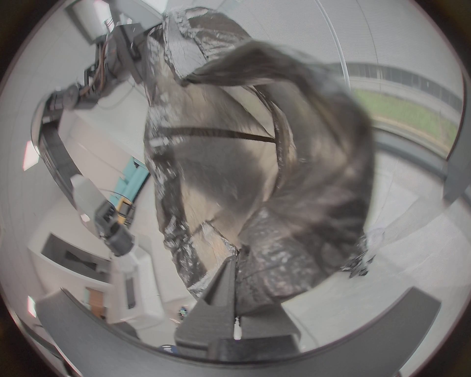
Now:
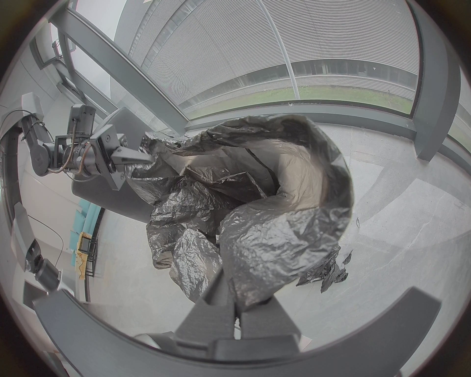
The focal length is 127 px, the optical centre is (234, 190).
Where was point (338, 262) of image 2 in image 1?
[364, 260]
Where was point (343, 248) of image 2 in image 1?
[369, 251]
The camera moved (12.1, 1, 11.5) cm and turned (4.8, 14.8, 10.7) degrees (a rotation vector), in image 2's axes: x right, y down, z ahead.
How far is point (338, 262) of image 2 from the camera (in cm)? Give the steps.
In image 1: (364, 260)
Lens distortion: too large to triangulate
Depth by eye ~ 19.4 cm
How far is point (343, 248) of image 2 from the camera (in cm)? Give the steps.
In image 1: (369, 251)
Lens distortion: too large to triangulate
Depth by eye ~ 19.3 cm
